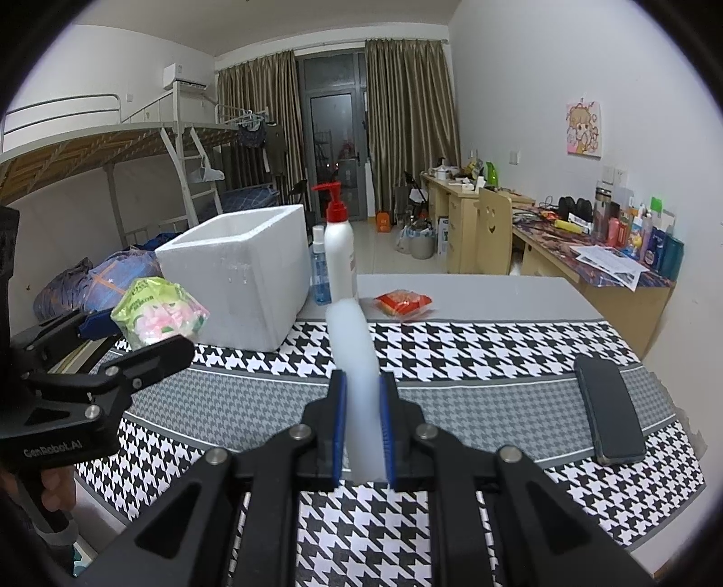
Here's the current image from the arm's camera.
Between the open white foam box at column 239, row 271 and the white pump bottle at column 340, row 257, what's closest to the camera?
The open white foam box
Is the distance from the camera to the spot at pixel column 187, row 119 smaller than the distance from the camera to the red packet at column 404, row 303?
No
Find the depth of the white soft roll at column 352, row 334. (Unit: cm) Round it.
14 centimeters
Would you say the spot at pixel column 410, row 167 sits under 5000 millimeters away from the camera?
Yes
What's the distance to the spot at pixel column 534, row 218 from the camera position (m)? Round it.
0.97 meters
